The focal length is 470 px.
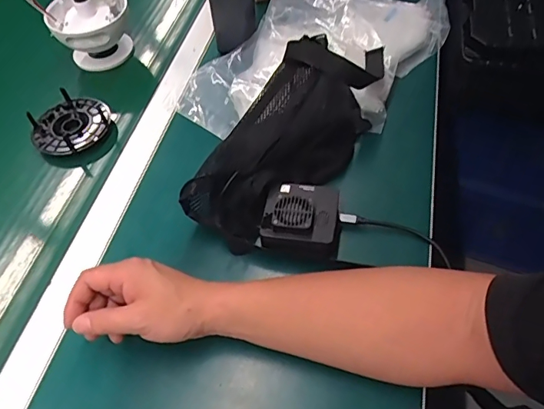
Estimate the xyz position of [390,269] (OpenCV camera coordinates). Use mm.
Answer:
(104, 57, 412)

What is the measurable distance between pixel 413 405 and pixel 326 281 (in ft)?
0.427

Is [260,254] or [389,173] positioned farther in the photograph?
[389,173]

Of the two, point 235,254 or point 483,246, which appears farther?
point 483,246

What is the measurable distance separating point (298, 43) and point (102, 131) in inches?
10.86

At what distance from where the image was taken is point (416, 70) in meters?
0.573

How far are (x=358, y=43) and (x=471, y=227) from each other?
26.80 inches

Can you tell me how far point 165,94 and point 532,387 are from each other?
527 millimetres

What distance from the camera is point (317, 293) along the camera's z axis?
399 mm

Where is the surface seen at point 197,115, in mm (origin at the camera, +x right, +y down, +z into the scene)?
(-95, -114, 602)

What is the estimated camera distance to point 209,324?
404 mm

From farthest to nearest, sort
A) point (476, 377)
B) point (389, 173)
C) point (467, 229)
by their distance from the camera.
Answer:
point (467, 229)
point (389, 173)
point (476, 377)

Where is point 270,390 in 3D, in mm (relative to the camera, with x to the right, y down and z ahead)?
(-2, 166, 417)

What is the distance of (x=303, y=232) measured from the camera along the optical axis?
18.23 inches

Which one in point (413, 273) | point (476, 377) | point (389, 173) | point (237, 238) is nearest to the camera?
point (476, 377)

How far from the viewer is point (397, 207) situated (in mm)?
530

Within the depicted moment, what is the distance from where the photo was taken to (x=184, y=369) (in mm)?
424

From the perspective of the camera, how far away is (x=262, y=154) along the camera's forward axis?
49.6 centimetres

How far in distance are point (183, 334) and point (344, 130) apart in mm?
291

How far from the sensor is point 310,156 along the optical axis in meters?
0.525

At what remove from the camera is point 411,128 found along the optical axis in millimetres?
525

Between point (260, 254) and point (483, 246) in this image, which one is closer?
point (260, 254)

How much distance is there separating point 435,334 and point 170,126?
40.6cm
